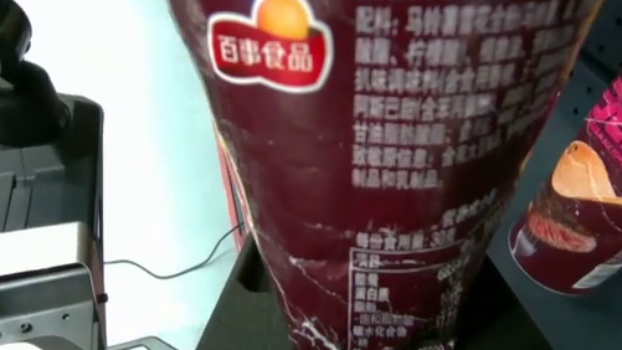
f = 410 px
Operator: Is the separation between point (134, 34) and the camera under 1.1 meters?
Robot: No.
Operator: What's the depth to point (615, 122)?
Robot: 0.197 meters.
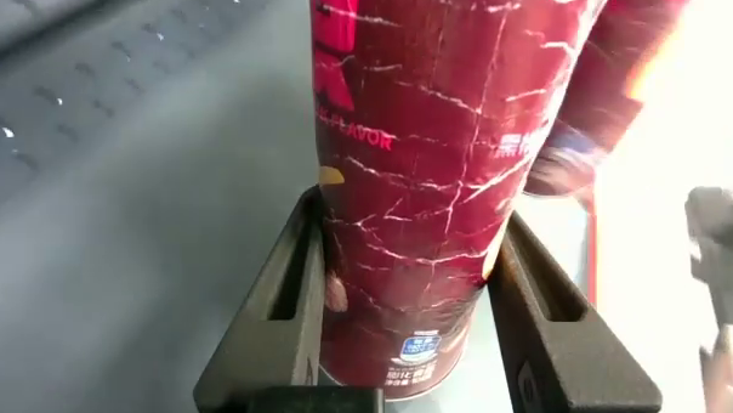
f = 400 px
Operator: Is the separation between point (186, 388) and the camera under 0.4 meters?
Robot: Yes.
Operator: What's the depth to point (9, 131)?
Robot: 0.199 meters.
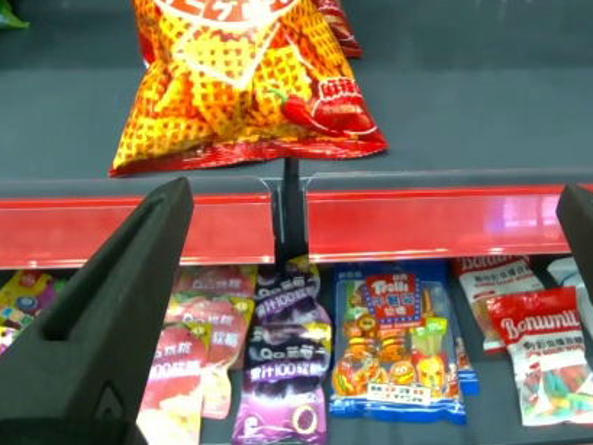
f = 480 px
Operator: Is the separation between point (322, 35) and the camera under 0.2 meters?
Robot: No.
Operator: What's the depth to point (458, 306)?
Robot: 0.673 meters.
